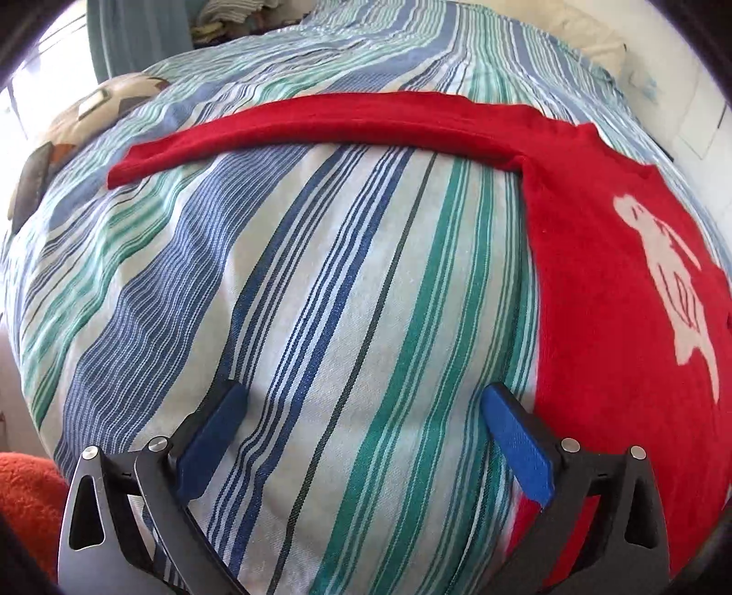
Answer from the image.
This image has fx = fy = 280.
Which of the two, the spot at pixel (x=196, y=148) or the spot at pixel (x=522, y=300), is further from the camera? Answer in a sentence.
Comparing the spot at pixel (x=196, y=148) with the spot at pixel (x=522, y=300), the object at greater depth is the spot at pixel (x=196, y=148).
distance camera the spot at pixel (x=229, y=375)
Give it in centimeters. Answer in a sentence.
From where the picture was taken, the spot at pixel (x=229, y=375) is about 9.4 cm away.
closer to camera: the spot at pixel (x=575, y=154) or the spot at pixel (x=298, y=77)? Answer in a sentence.
Between the spot at pixel (x=298, y=77) and the spot at pixel (x=575, y=154), the nearer to the camera turns out to be the spot at pixel (x=575, y=154).
Quick check: how far is the spot at pixel (x=575, y=154) from the spot at pixel (x=549, y=310) (centimeters)? Answer in a sentence.
A straight line from the spot at pixel (x=575, y=154) to the spot at pixel (x=549, y=310) would be 17.3 cm long.
which is nearer, the spot at pixel (x=480, y=158) or the spot at pixel (x=549, y=310)
Answer in a sentence.
Checking the spot at pixel (x=480, y=158) against the spot at pixel (x=549, y=310), the one with less depth is the spot at pixel (x=549, y=310).
